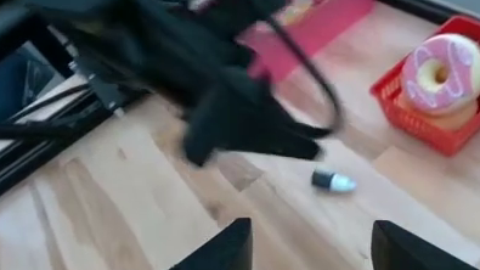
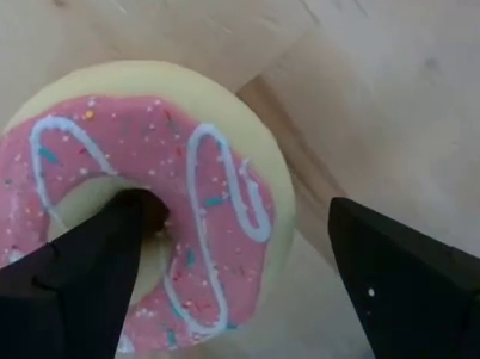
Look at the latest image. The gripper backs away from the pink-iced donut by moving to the right.
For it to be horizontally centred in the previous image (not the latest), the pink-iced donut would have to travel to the left.
